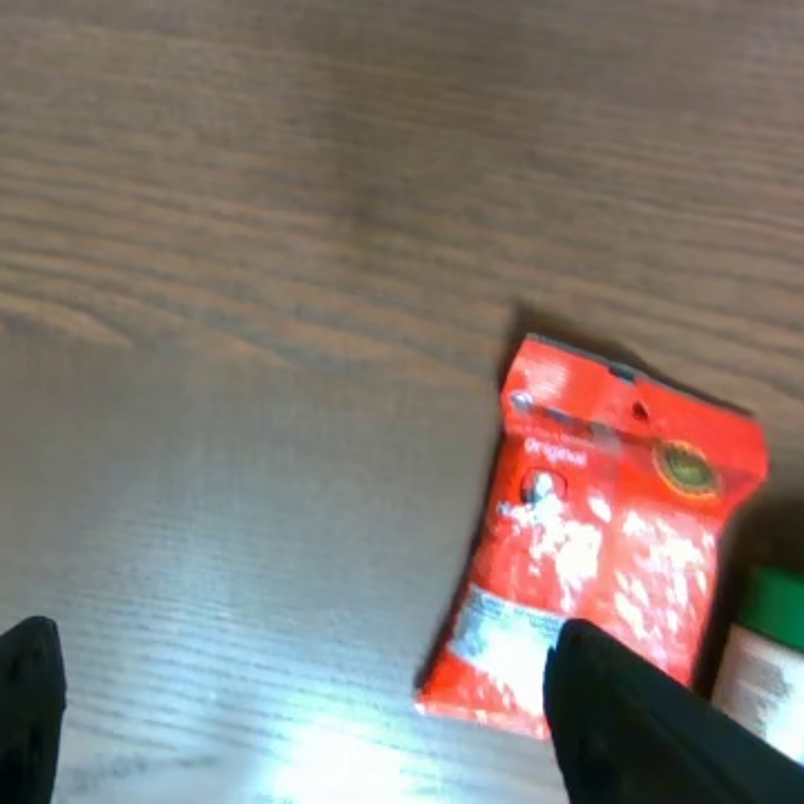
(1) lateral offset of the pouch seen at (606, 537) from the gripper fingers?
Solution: 4.9 in to the right
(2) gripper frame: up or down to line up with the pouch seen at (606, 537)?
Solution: down
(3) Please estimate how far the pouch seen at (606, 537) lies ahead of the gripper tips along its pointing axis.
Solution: 6.5 in
